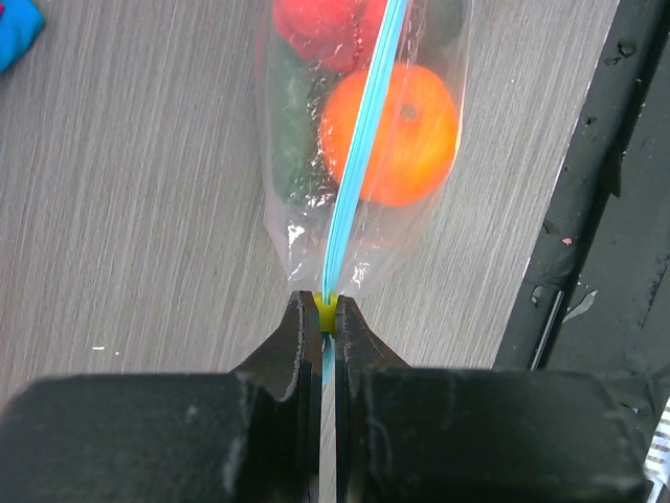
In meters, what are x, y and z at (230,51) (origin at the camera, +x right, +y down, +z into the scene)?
(-0.084, -0.162, 0.327)

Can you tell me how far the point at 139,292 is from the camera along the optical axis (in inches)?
13.96

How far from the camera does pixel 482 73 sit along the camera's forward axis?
317 millimetres

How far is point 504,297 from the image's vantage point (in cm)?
33.6

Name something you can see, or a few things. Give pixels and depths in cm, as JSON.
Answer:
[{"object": "orange", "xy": [403, 131], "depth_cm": 19.7}]

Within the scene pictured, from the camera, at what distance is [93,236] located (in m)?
0.351

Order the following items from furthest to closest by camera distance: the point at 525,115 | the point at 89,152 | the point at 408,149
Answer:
1. the point at 89,152
2. the point at 525,115
3. the point at 408,149

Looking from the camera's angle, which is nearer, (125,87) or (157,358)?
(125,87)

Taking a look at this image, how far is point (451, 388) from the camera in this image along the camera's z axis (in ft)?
0.110

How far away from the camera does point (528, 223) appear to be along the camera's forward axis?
1.077 feet

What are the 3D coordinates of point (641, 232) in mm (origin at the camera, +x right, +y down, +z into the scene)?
(241, -17, 321)

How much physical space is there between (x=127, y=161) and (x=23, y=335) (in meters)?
0.186

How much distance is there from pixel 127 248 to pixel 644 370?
442 millimetres

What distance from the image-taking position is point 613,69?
31.9 cm

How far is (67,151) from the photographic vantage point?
0.344m

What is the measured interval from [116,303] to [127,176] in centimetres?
11.0

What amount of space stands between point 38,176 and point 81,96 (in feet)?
0.256

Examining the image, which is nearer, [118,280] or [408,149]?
[408,149]
